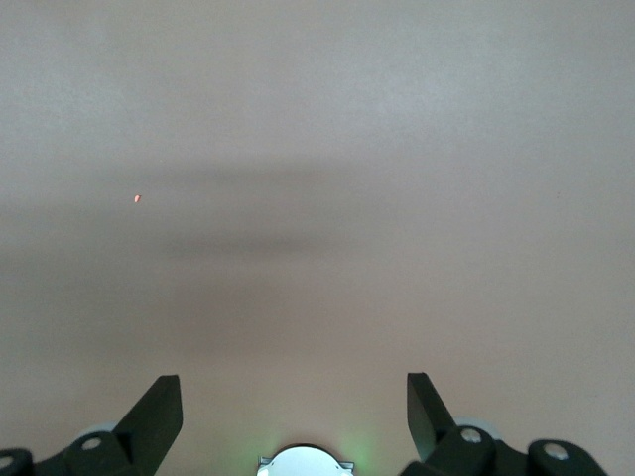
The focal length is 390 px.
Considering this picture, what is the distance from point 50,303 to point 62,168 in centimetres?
25.3

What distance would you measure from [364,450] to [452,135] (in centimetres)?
59.5

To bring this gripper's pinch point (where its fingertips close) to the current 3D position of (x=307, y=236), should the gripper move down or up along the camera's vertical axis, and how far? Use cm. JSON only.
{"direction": "up", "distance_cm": 6.5}

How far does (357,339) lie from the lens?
66.5 centimetres

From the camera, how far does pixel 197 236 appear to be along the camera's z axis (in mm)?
631

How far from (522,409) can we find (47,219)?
890 millimetres

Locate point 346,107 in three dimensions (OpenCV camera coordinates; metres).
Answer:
(0.039, -0.193, 0.559)

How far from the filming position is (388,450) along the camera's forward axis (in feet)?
2.393

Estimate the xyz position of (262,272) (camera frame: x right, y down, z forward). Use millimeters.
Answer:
(-96, 54, 641)

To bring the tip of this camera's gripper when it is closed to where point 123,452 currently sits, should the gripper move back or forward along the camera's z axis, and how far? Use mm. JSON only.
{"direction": "back", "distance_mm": 62}

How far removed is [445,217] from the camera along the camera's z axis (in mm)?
595

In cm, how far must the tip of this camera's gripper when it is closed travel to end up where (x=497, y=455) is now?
8.6

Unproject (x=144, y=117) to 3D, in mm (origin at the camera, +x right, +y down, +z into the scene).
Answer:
(-268, -186, 582)

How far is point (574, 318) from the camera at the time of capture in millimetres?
628

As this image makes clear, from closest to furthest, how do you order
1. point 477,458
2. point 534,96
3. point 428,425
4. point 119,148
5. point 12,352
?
point 477,458
point 428,425
point 534,96
point 119,148
point 12,352

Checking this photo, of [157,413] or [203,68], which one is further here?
[203,68]

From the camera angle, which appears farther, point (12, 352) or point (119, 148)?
point (12, 352)

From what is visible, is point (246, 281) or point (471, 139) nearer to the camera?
point (471, 139)

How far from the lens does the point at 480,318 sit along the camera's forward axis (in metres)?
0.640

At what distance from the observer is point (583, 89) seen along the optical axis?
53.1cm

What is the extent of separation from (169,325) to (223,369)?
12.7cm

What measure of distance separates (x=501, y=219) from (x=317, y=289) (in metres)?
0.310

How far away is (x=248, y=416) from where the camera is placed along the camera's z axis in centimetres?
72.8

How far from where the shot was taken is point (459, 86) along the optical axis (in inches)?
21.30

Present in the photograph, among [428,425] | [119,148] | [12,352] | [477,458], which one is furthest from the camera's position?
[12,352]

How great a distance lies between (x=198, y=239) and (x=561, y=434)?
73.5cm

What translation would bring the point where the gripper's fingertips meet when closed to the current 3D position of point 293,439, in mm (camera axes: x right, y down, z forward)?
(-41, 327, 573)
